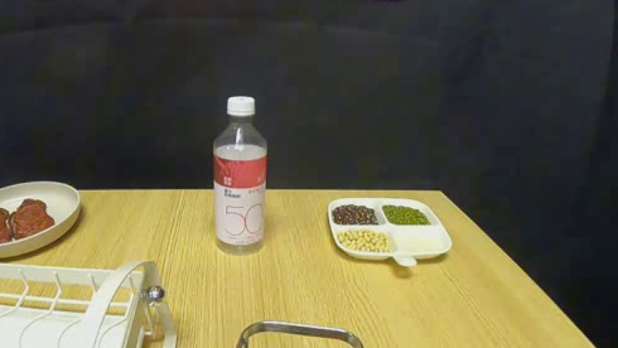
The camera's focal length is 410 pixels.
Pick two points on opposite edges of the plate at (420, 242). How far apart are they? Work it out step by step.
Real size ~ 14.9 cm
Opposite edges: (330, 229), (448, 233)
Apparent size = sqrt((448 - 330)**2 + (233 - 229)**2) = 118 px
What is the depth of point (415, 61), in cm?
62.8
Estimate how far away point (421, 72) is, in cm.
63.9
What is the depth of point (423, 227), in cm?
49.4
